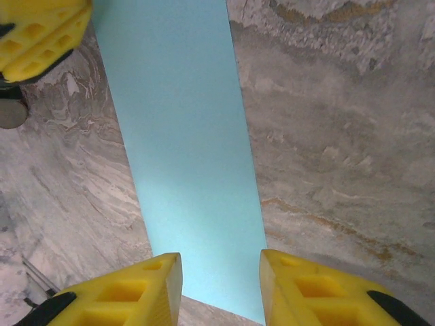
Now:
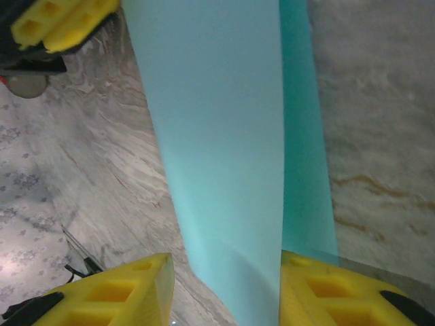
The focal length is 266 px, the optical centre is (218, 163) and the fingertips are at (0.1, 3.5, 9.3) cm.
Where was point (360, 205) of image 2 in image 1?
[276, 219]
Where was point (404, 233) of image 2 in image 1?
[301, 236]
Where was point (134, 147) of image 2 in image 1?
[110, 176]
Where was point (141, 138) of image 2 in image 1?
[117, 169]
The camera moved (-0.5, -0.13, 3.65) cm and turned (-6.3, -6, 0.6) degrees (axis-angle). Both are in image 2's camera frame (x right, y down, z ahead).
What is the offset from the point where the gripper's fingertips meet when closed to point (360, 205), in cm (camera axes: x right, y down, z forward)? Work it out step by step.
Match in image 1: (276, 219)
Lens distortion: small
Without the rotation = (276, 219) rotated by (6.3, 6, -0.6) degrees = (305, 189)
Parallax in x = 305 - 360 = -55 px
Pixels from centre = 305 - 218 = 87 px
Depth = (focal length * move right - pixels from centre * move ahead) / parallax = (266 * (-0.5) - 87 * 3.65) / (-55) = (-133 - 317.55) / (-55) = -450.55 / (-55) = 8.2 cm
Right of the camera = (x - centre x) * depth / focal length = (360 - 218) * 8.2 / 266 = 4.4 cm
Down from the camera = (y - centre y) * depth / focal length = (205 - 163) * 8.2 / 266 = 1.3 cm
Offset = (right, down, depth) - fingertips = (4.4, 1.3, 8.2) - (0.1, 3.5, 9.3) = (4.3, -2.2, -1.1) cm
Between the fingers? no
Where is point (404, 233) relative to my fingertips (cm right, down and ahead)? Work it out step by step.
Match in image 1: (301, 236)
Lens distortion: small
Without the rotation = (301, 236) rotated by (6.3, 6, -0.6) degrees = (331, 207)
Parallax in x = 331 - 404 = -73 px
Pixels from centre = 331 - 218 = 113 px
Depth = (focal length * move right - pixels from centre * move ahead) / parallax = (266 * (-0.5) - 113 * 3.65) / (-73) = (-133 - 412.45) / (-73) = -545.45 / (-73) = 7.5 cm
Right of the camera = (x - centre x) * depth / focal length = (404 - 218) * 7.5 / 266 = 5.2 cm
Down from the camera = (y - centre y) * depth / focal length = (233 - 163) * 7.5 / 266 = 2.0 cm
Offset = (right, down, depth) - fingertips = (5.2, 2.0, 7.5) - (0.1, 3.5, 9.3) = (5.1, -1.5, -1.8) cm
Between the fingers? no
